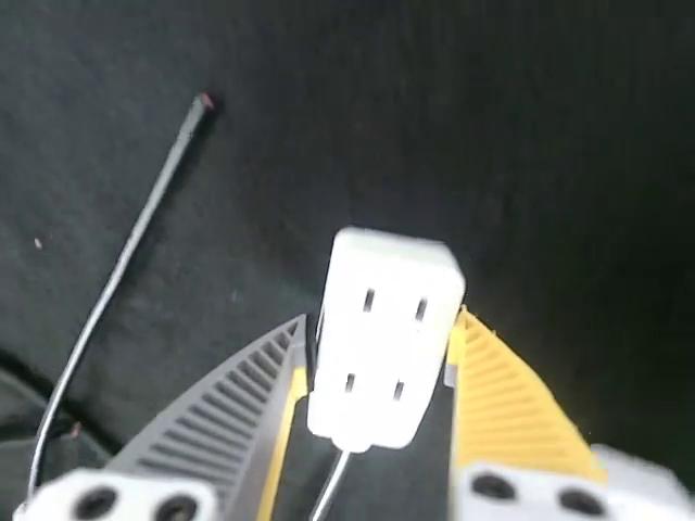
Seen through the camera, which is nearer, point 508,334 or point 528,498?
point 528,498

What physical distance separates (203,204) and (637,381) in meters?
0.124

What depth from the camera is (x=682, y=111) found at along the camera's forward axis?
0.364ft

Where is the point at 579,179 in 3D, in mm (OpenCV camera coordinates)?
(58, -18, 117)

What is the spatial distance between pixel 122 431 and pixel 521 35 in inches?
5.93

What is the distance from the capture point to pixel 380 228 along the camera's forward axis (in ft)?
0.407

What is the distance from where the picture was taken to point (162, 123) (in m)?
0.119

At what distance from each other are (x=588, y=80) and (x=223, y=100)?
0.083m

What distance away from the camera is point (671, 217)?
0.119 metres

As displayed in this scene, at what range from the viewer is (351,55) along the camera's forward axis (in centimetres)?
11.1

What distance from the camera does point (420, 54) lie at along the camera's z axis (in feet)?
0.363

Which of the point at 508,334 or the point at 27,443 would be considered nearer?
the point at 508,334

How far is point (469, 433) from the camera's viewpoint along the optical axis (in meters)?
0.088

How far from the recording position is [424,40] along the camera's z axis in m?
0.110

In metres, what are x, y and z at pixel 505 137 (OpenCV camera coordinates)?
(0.040, -0.027, 0.115)

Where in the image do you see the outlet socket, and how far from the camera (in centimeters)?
[382, 338], 11.1 centimeters

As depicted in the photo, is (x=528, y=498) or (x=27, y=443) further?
(x=27, y=443)
